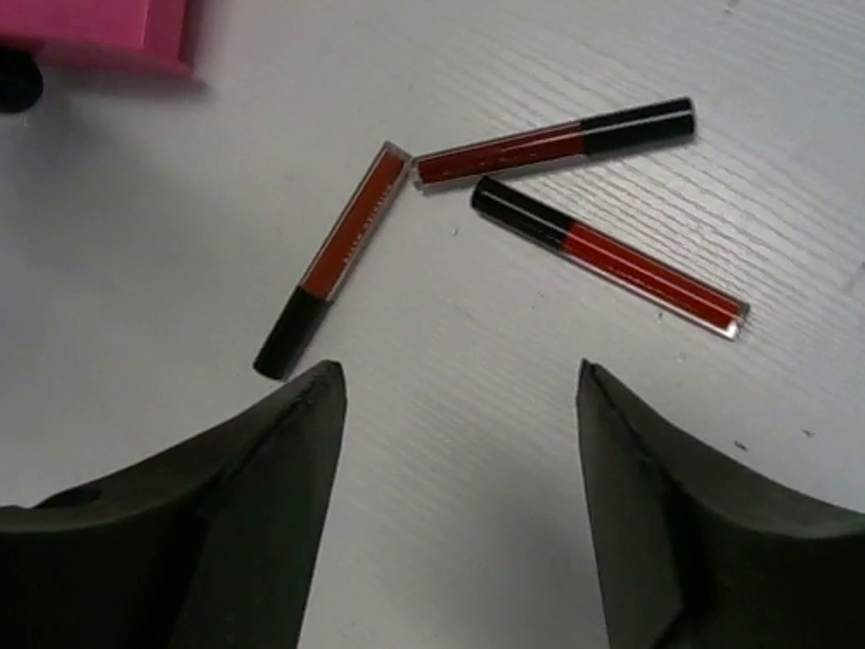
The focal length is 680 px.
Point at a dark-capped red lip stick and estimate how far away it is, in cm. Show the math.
Pixel: (651, 279)
Edges: (474, 190), (741, 324)
Span in the image = sqrt((741 - 474)^2 + (324 - 190)^2) = 299 px
Actual span ≈ 10.3 cm
Distance from the camera = focal length * actual span / span in the image = 680 * 10.3 / 299 = 23.4 cm
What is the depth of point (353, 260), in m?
0.265
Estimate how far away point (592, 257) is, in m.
0.236
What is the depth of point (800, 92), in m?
0.228
